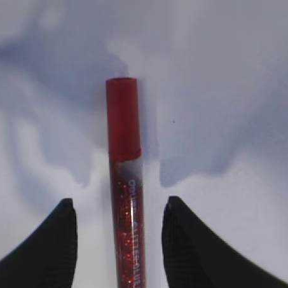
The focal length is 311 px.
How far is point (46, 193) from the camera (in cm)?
15.3
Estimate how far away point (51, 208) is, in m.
0.156
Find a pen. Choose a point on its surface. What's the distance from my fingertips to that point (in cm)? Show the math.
Where the fingertips would meet: at (118, 205), depth ≈ 12.1 cm
Pen: at (125, 191), depth ≈ 13.3 cm
Ahead = object depth − fingertip depth = 13.3 − 12.1 = 1.2 cm
Right of the fingertips ≈ 0.3 cm
Down from the fingertips ≈ -0.4 cm
Distance = √(ahead² + right² + down²) = √(1.2² + 0.3² + (-0.4)²) = 1.3 cm
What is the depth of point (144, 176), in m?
0.145
